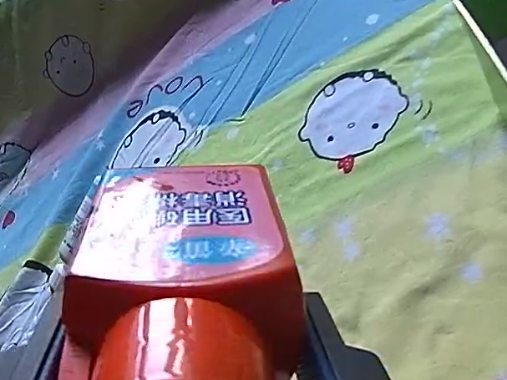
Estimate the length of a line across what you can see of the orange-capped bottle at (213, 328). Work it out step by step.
True size ≈ 4.7 cm
Endpoints: (67, 332), (305, 327)
Size in pixels = sqrt((305 - 67)^2 + (332 - 327)^2) = 238 px
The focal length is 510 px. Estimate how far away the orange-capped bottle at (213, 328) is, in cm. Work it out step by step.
Depth = focal length * true size / size in pixels = 510 * 4.7 / 238 = 10.1 cm
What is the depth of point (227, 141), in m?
0.396
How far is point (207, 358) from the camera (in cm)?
7.8
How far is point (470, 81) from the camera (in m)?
0.257
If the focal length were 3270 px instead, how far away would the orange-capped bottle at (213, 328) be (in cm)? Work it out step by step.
Depth = focal length * true size / size in pixels = 3270 * 4.7 / 238 = 64.6 cm
